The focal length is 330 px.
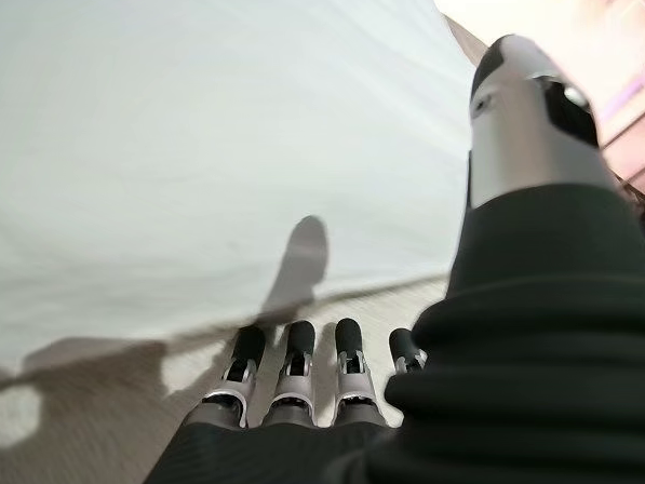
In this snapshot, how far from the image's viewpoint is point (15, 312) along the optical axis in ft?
0.317

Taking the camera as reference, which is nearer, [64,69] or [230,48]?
[64,69]

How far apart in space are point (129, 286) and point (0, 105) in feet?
0.260

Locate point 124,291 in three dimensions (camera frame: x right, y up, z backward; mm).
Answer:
(-63, -16, -106)

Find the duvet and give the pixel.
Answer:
(197, 148)

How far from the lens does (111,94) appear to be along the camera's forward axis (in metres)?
0.142

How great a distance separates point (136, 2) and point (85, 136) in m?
0.096

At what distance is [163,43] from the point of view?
0.171 meters

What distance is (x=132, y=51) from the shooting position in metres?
0.159

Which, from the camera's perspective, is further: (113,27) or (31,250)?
(113,27)

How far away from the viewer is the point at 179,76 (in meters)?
0.168

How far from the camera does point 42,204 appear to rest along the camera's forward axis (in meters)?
0.110

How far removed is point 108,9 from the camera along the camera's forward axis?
0.533 feet

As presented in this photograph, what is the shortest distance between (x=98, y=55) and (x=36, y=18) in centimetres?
2.6

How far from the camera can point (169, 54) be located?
0.557 ft

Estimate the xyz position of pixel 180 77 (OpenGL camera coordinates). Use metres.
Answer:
(-0.070, 0.082, -0.167)
